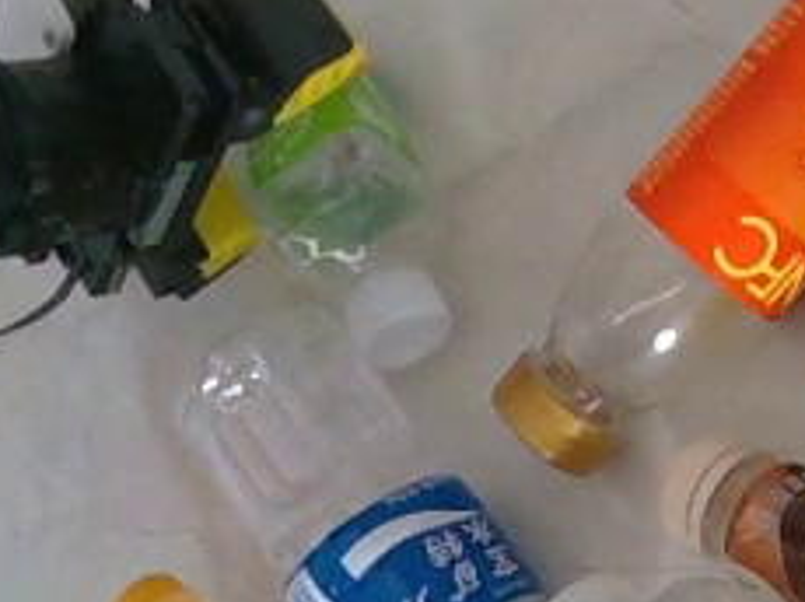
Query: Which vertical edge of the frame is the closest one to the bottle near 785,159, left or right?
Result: Right
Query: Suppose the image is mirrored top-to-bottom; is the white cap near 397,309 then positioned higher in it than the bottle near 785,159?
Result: Yes
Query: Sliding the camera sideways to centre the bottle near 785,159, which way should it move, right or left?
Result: Right
